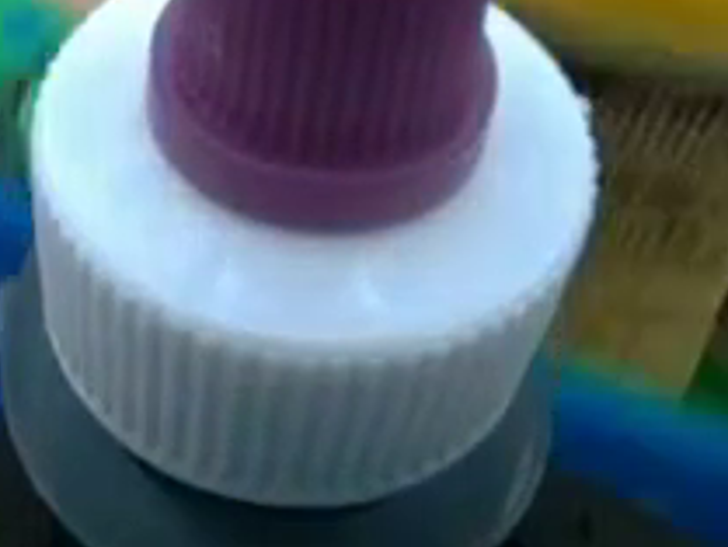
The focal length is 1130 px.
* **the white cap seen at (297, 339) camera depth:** 0.056 m.
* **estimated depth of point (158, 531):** 0.067 m.
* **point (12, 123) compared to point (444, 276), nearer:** Point (444, 276).
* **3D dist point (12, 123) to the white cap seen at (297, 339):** 0.133 m.
